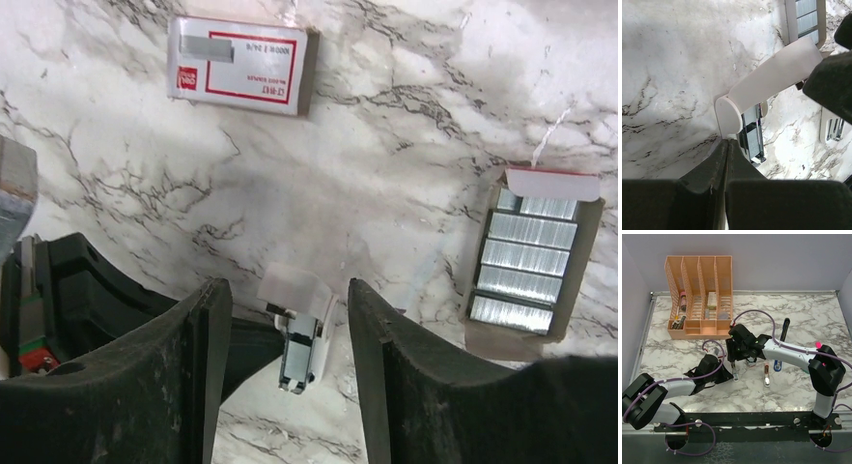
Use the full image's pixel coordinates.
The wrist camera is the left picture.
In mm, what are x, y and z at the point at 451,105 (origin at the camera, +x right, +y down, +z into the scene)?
(63, -56, 185)

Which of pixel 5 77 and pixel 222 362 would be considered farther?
pixel 5 77

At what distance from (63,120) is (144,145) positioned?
56 mm

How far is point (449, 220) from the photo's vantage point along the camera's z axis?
0.652 feet

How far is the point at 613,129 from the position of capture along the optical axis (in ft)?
0.563

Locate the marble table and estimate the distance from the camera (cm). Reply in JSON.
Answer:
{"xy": [431, 115], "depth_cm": 18.8}

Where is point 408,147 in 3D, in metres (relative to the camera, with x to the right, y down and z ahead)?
(0.046, -0.039, 0.195)

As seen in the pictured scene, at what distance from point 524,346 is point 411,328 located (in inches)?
5.20

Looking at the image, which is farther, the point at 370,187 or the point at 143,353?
the point at 370,187

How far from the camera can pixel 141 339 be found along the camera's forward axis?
90 millimetres

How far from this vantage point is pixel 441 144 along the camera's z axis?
191mm

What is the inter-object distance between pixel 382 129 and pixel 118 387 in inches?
6.49

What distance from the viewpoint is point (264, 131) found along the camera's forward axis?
211 mm

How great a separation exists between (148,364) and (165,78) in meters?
0.183

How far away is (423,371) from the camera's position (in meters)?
0.066

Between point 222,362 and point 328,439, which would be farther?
point 328,439

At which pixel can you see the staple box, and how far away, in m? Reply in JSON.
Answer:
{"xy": [238, 69], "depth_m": 0.190}

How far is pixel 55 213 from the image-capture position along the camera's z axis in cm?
26.2

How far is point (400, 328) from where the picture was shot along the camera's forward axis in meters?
0.096
